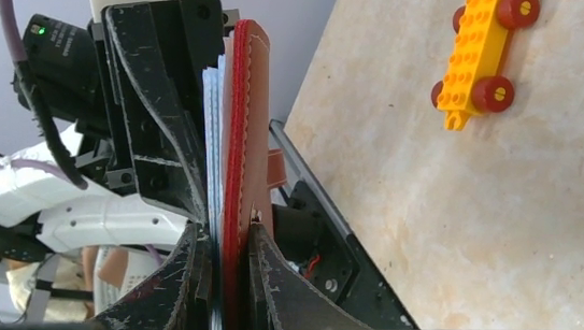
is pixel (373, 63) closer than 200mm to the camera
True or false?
False
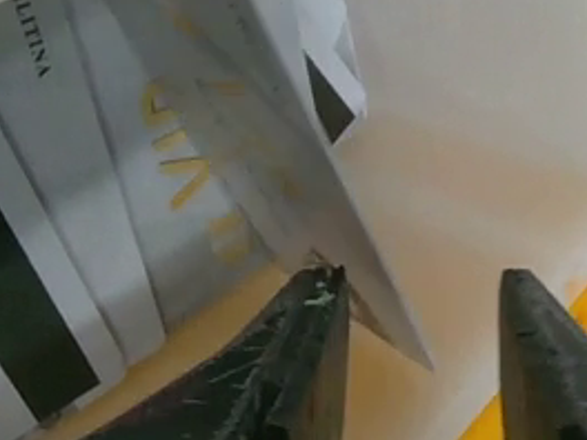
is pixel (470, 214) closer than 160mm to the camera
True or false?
False
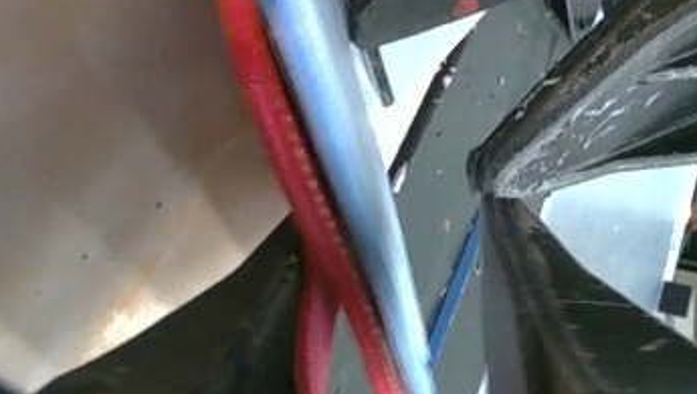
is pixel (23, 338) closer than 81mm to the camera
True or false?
False
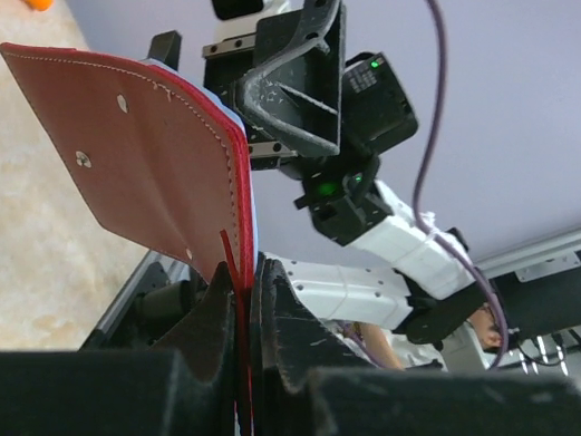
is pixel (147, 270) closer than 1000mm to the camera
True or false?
True
